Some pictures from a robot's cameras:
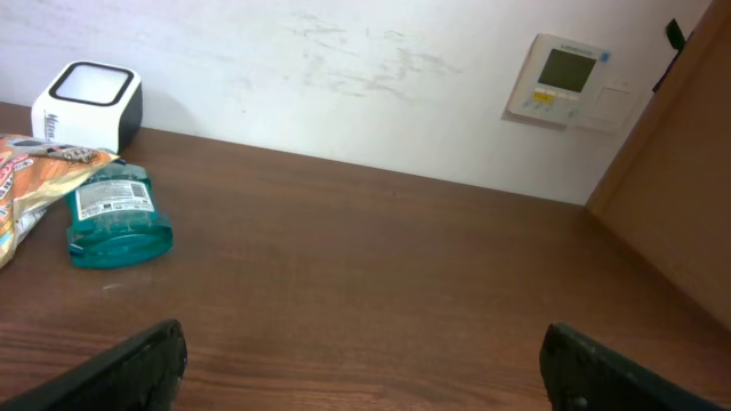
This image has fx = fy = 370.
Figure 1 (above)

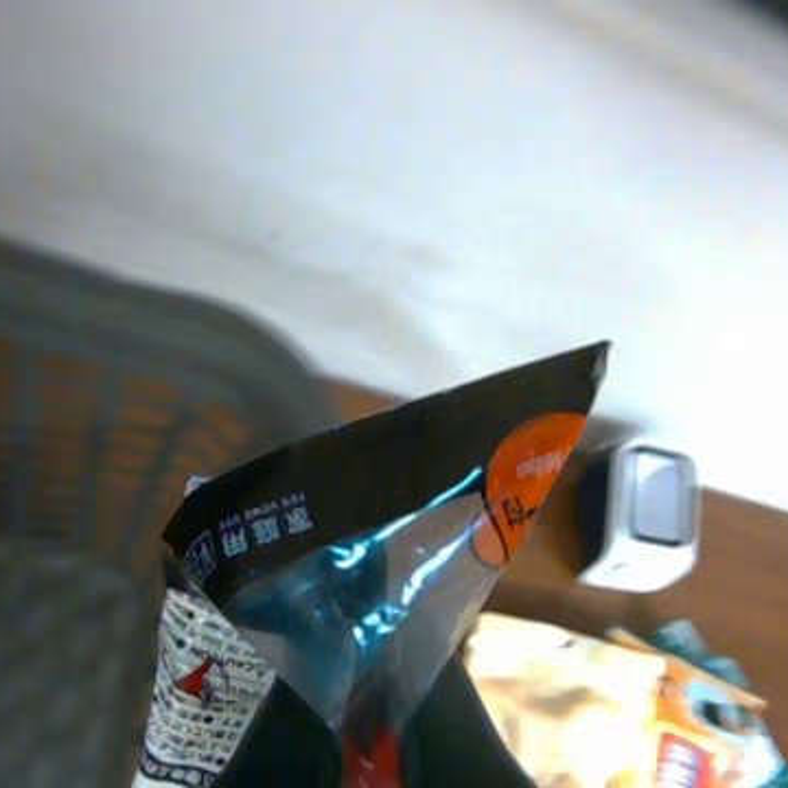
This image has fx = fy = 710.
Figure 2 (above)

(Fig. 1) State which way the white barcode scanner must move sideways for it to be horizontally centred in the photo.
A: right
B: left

A: right

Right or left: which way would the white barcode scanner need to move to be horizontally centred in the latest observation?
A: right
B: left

B: left

